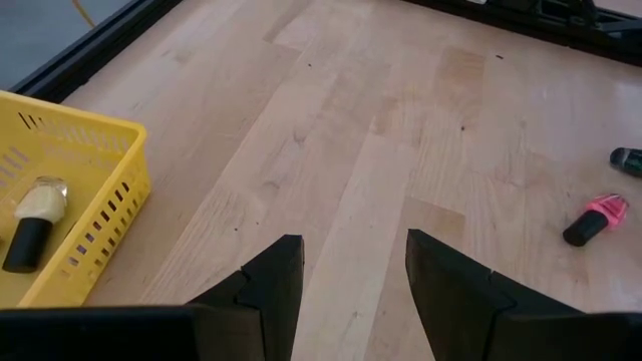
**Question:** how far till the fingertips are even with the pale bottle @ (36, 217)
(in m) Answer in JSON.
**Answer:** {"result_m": 0.084}

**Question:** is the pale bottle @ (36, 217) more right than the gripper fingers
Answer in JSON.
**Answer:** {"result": false}

